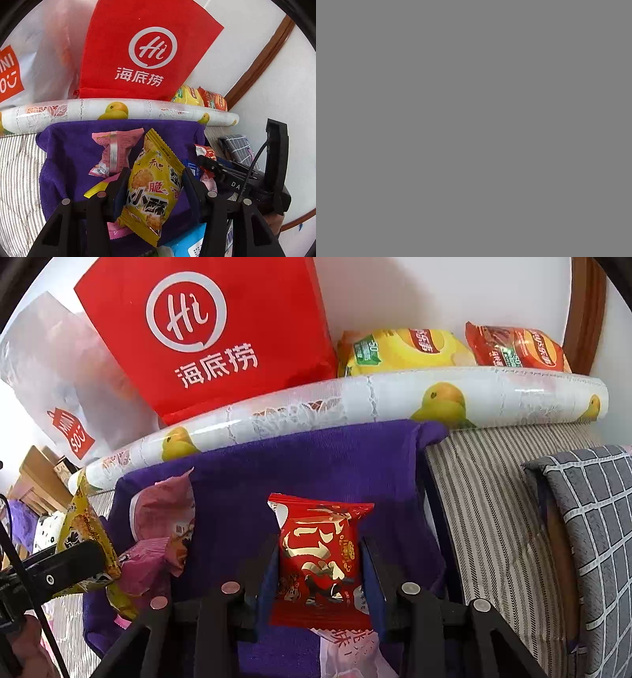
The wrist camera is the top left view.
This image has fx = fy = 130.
### Estimate the camera's range to the spot at pixel (204,178). No need to be exact.
Relative to the camera, the spot at pixel (204,178) sits at a depth of 0.22 m.

### How far is the yellow snack packet seen at (152,186) from me, looking through this camera? No need to be exact.
The z-distance from the camera to the yellow snack packet seen at (152,186) is 0.08 m.

### The spot at pixel (177,172) to the yellow snack packet seen at (152,186), how far? No need to be exact.
The distance from the spot at pixel (177,172) to the yellow snack packet seen at (152,186) is 0.03 m.

### From this vantage point, how far off is the spot at pixel (177,172)? No need to be exact.
The z-distance from the camera to the spot at pixel (177,172) is 0.11 m.

### How far would I have to move to get from the spot at pixel (243,62) to the spot at pixel (91,131) in a straight line? No need to be exact.
As the crow flies, the spot at pixel (243,62) to the spot at pixel (91,131) is 0.67 m.

### Does the spot at pixel (60,196) appear closer to the camera than the spot at pixel (91,131) in this picture?
yes

### Tell me how far into the scene the spot at pixel (208,179) sits, measured from the camera. No need to be exact.
The distance from the camera to the spot at pixel (208,179) is 0.22 m.

